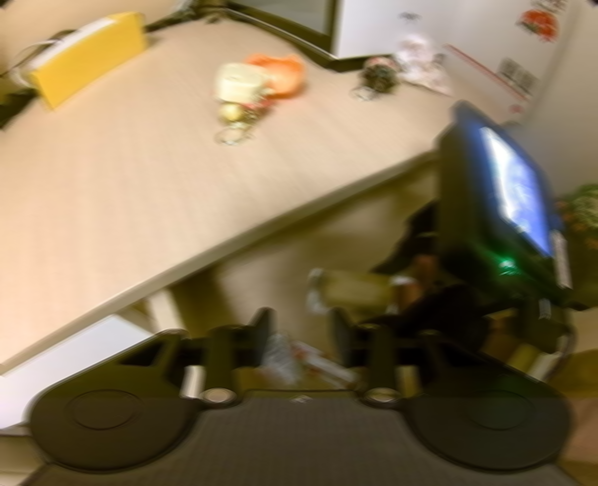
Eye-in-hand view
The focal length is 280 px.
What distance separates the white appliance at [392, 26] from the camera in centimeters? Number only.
21.2

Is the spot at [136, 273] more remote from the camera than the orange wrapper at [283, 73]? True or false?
false

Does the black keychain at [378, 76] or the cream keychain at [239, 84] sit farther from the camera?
black keychain

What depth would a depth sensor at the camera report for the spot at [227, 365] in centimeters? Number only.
7.1

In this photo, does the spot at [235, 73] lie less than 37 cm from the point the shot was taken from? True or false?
true

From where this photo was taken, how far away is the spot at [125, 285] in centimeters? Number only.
13.3

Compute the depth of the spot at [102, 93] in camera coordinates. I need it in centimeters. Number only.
24.9

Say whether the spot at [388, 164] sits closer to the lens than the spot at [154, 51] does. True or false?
true

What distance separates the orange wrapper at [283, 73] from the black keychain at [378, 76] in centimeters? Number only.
8.8

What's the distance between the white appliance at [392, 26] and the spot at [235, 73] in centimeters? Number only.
17.1

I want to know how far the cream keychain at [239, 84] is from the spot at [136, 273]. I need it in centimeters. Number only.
14.9

